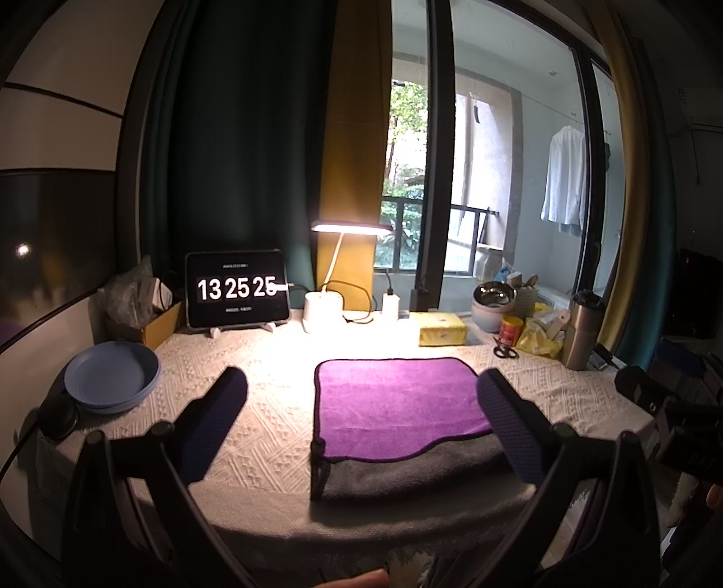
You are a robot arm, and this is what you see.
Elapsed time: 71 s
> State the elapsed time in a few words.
71 s
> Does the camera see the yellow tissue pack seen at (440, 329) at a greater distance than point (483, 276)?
No
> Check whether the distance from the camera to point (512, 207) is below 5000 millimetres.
Yes
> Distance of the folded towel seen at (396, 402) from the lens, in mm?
Approximately 413 millimetres
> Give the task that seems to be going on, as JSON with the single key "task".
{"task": "folding a cloth"}
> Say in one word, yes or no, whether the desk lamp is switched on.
Yes
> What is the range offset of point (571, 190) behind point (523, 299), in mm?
Approximately 745 millimetres
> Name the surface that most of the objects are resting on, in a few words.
a table with a pale patterned tablecloth
